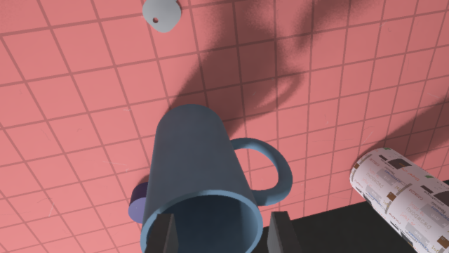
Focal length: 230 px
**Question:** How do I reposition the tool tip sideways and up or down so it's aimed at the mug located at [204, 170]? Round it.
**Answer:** Shift 1 cm left and 2 cm up.

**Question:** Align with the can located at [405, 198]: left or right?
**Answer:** My answer: right.

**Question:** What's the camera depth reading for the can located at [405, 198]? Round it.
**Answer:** Maybe 22 cm.

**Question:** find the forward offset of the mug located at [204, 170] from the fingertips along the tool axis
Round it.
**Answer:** 2 cm more.

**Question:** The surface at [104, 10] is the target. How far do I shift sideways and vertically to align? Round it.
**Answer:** You'd go 8 cm left and 9 cm up.

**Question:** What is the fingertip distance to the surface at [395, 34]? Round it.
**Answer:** About 24 cm straight-line.

